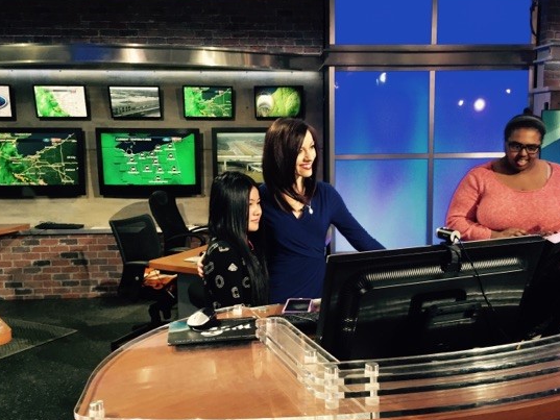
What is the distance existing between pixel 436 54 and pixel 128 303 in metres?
3.98

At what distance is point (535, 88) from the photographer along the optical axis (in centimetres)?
567

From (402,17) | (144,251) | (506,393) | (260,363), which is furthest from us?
(402,17)

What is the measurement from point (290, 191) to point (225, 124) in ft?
13.0

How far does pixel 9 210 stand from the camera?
19.9 feet

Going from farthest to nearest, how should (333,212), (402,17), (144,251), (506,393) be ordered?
(402,17) → (144,251) → (333,212) → (506,393)

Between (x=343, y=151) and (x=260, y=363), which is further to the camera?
(x=343, y=151)

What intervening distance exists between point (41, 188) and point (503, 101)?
16.1ft

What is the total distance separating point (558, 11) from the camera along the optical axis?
5.65 metres

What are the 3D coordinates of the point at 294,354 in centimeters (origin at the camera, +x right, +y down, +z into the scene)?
(4, 37, 143)

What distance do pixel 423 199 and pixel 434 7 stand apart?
1907mm

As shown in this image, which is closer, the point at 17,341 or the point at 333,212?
the point at 333,212

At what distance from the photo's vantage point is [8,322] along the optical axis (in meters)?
5.13

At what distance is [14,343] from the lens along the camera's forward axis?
455cm

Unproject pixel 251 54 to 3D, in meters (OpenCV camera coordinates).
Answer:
(-0.28, -1.53, 5.56)

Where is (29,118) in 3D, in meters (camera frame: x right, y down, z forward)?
(-2.65, -0.97, 6.00)

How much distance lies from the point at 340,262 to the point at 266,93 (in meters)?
5.00

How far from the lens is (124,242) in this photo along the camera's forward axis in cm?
421

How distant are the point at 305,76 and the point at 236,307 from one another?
176 inches

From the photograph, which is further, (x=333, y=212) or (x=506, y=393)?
(x=333, y=212)

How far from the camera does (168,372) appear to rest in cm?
141

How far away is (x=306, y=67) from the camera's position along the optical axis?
19.4 feet

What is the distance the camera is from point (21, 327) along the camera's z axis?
16.3 ft
